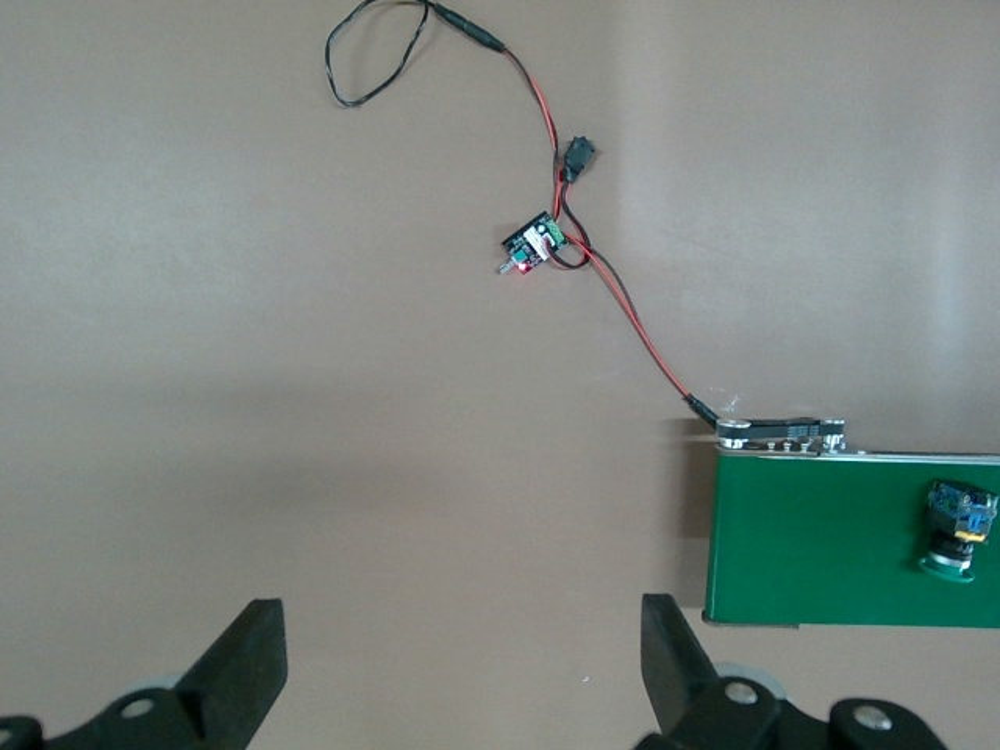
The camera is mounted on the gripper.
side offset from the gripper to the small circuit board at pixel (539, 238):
right: 4 centimeters
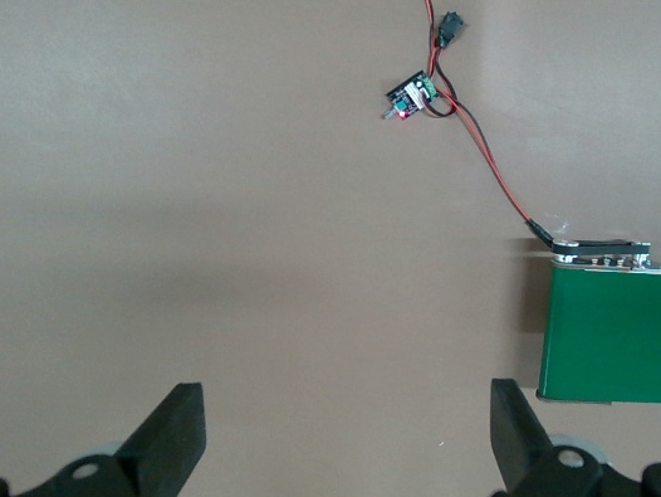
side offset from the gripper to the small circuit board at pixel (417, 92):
right: 5 centimeters
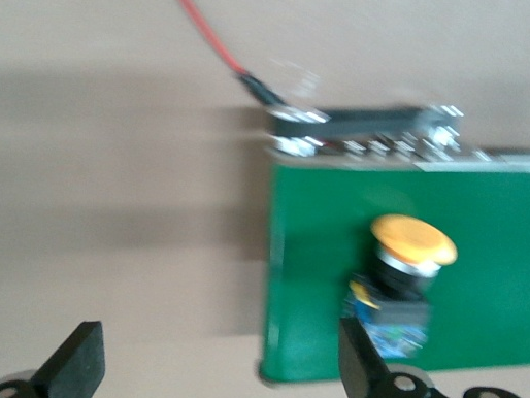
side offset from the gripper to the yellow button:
right: 10 centimeters
